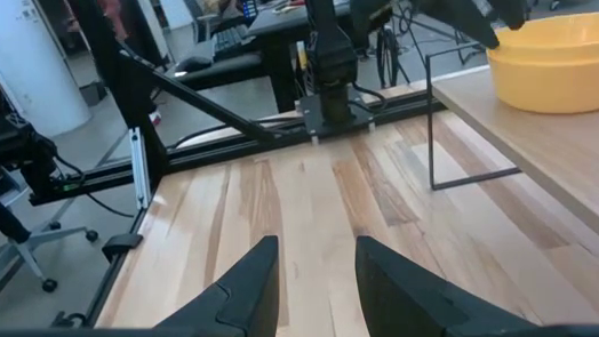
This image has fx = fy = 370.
**Question:** Report the point-to-point distance between the surface at (560, 26) and the surface at (5, 248).
**Answer:** approx. 103.1 in

**Question:** How far does the camera sit from the surface at (560, 26)?
**Answer:** approx. 13.5 in

**Question:** Compute the depth of the surface at (389, 118) in camera coordinates.
**Answer:** approx. 28.1 in

